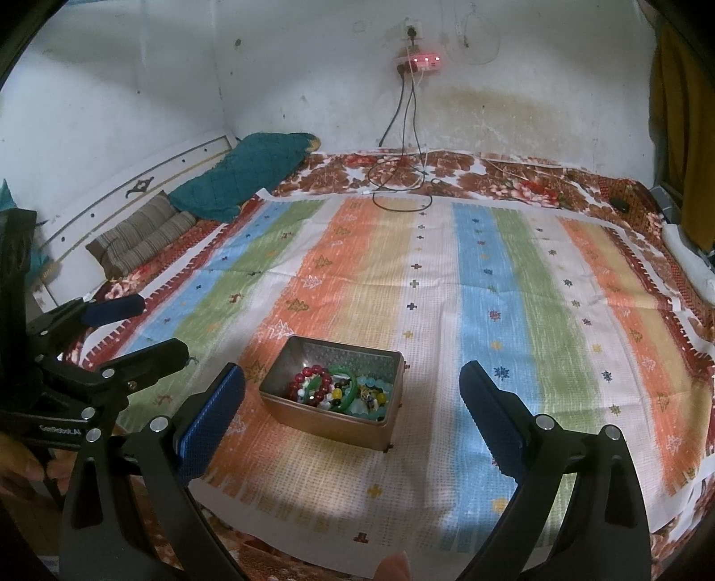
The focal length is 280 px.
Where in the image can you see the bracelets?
(344, 393)

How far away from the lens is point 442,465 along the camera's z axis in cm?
23.5

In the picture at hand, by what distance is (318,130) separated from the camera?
1064 millimetres

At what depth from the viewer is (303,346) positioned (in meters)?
0.340

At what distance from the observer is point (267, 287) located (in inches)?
20.03

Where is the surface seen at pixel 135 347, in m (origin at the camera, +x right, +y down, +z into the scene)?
(-0.431, 0.106, 0.398)

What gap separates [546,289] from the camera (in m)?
0.429

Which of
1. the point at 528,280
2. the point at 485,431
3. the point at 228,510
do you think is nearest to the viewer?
the point at 485,431

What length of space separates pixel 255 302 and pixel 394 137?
90.2 centimetres

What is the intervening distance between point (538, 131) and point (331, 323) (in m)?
1.070

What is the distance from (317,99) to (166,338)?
1.080 metres

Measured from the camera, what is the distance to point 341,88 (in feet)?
2.968

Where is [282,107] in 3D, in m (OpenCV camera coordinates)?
(-0.342, -0.844, 1.021)

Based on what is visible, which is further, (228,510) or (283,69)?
(283,69)

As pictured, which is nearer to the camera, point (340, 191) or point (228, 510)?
point (228, 510)

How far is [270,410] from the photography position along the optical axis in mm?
283

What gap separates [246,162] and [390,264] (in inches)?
29.82

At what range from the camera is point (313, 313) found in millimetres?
444
